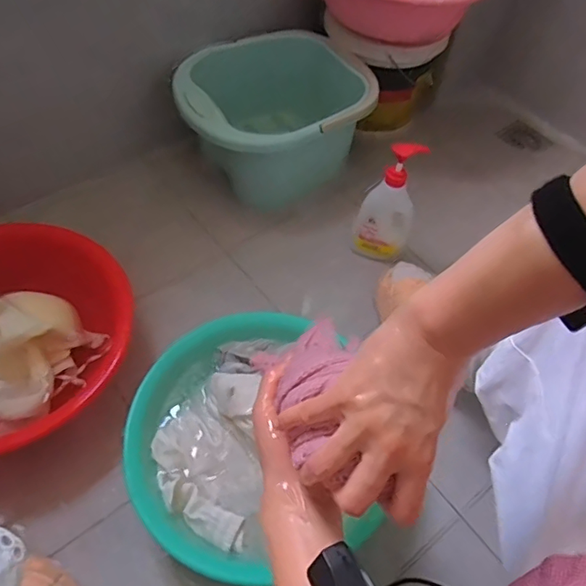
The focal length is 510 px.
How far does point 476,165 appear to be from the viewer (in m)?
1.16

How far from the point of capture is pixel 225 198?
1.09m

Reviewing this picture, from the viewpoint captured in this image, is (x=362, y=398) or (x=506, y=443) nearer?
(x=362, y=398)

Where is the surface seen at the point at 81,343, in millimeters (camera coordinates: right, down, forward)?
(-321, 77, 776)

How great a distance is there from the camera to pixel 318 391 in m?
0.37

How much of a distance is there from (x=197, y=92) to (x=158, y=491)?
0.67 metres

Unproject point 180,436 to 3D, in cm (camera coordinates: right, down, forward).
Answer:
(-15.2, 19.4, 69.2)

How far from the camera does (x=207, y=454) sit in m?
0.69

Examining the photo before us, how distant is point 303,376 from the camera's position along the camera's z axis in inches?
15.76

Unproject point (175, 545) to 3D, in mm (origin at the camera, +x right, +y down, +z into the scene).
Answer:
(-136, 291, 588)

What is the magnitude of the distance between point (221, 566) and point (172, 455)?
15.2 cm

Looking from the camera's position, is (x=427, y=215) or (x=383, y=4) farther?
(x=427, y=215)

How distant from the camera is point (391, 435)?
1.070 ft

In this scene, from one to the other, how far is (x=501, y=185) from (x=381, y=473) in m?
0.97

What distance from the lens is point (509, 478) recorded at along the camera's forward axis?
48.4cm

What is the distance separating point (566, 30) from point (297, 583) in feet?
4.09

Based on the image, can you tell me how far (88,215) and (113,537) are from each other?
0.67m

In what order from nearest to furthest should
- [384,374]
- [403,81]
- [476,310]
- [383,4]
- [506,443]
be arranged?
[476,310]
[384,374]
[506,443]
[383,4]
[403,81]

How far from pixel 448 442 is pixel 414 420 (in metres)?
0.47

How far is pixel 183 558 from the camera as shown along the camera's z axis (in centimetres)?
58.2

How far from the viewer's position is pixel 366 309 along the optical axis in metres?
0.98

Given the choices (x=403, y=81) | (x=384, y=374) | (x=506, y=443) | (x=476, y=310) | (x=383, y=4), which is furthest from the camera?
(x=403, y=81)

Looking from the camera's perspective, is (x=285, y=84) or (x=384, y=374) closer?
(x=384, y=374)
